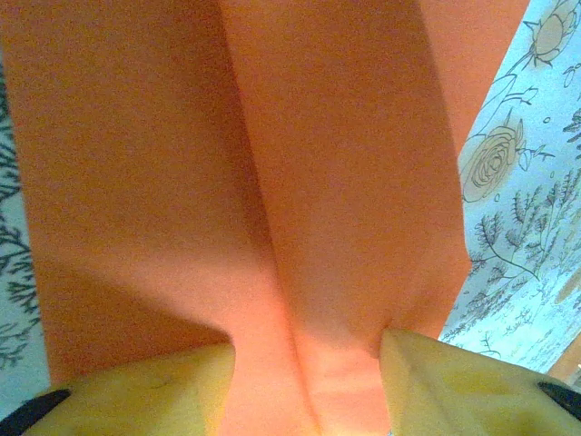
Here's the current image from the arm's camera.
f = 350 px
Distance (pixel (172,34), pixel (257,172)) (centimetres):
3
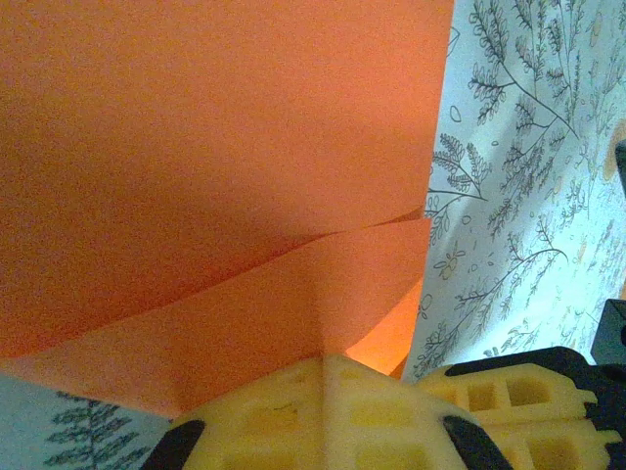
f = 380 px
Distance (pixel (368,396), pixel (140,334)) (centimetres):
4
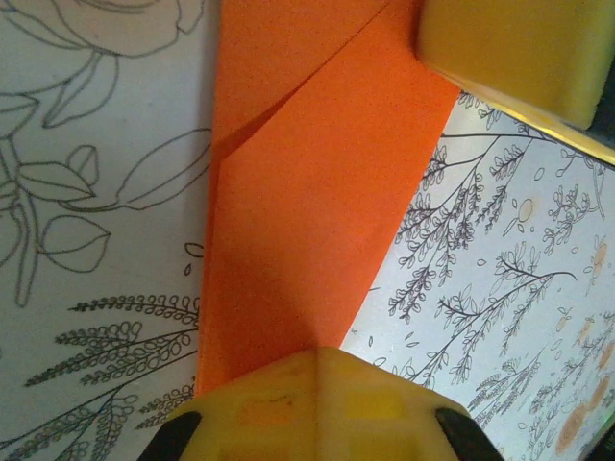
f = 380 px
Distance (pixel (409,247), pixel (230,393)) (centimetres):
6
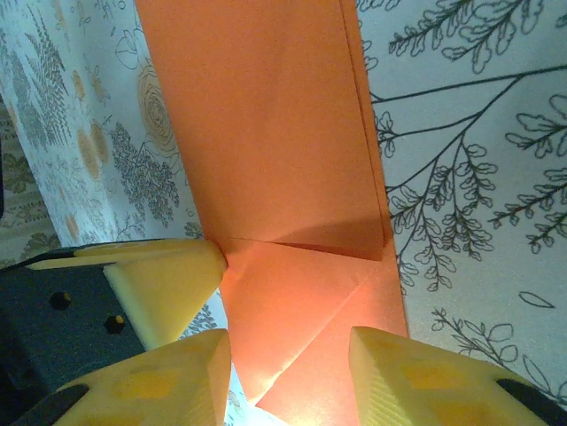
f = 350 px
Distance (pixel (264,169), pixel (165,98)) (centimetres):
7
